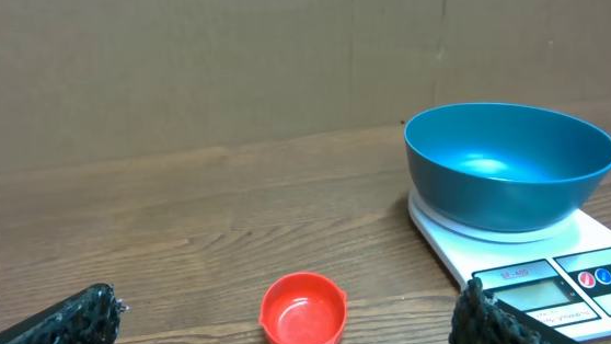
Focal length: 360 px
**Panning which way, right or left, would be a mistake if you want the blue bowl at (512, 161) centred in the shot?
A: left
B: right**
A

**Hit the blue bowl at (512, 161) sideways toward the nearest side edge of the frame. Which way is that, right or left?
A: left
B: right**
B

**Moving sideways at a steady speed, the white scale at (561, 271) would exit the picture slowest by heading which way, left or right?
A: left
B: right**
A

